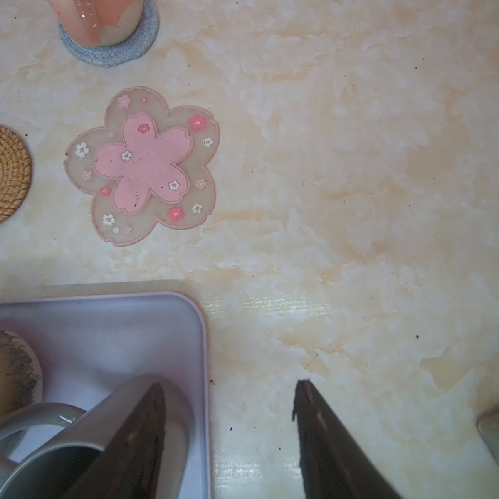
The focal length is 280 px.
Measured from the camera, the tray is 24 cm away.
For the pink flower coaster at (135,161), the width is 15 cm.
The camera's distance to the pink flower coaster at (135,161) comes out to 28 cm.
